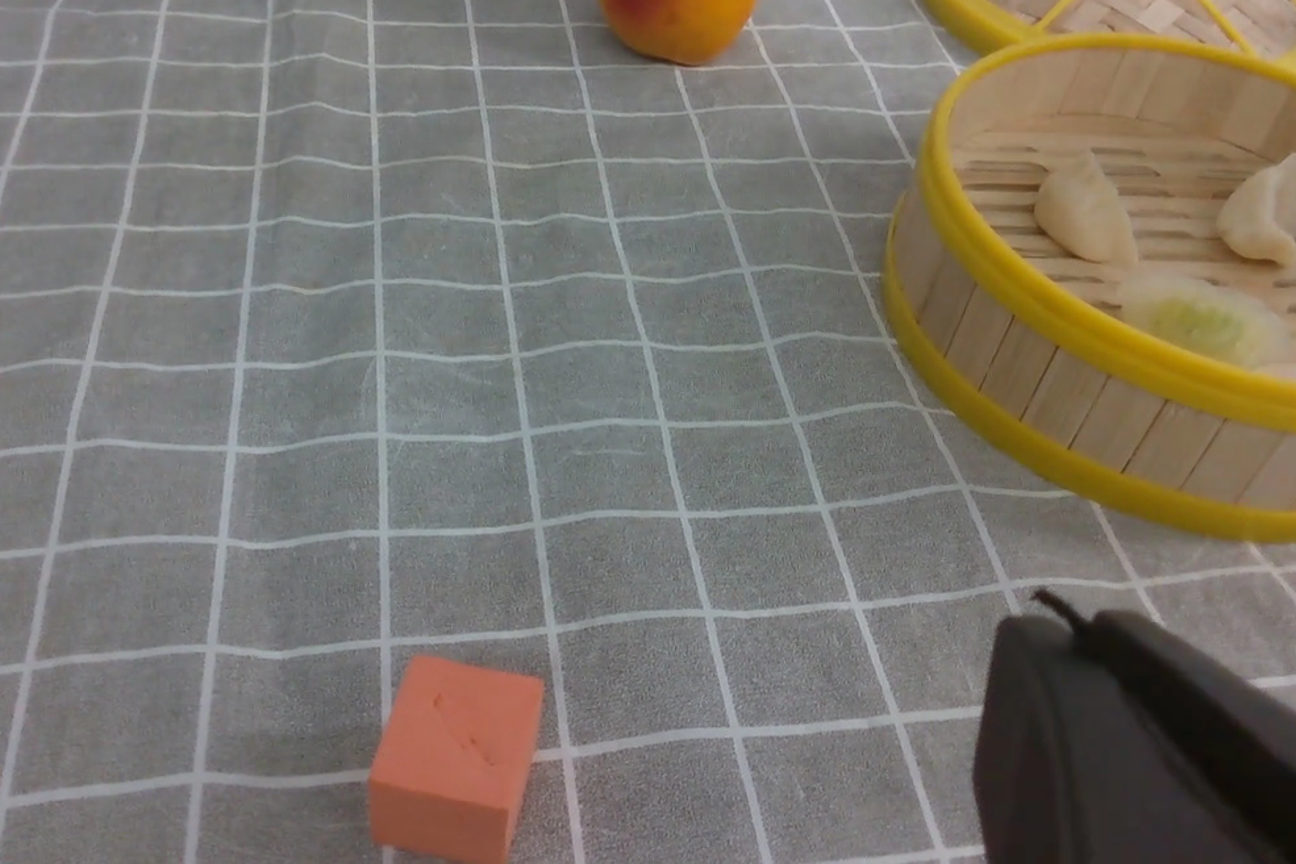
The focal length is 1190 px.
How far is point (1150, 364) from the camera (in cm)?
37.2
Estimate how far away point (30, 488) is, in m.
0.37
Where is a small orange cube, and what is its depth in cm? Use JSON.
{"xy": [457, 758], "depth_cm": 28.5}
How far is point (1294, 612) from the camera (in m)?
0.38
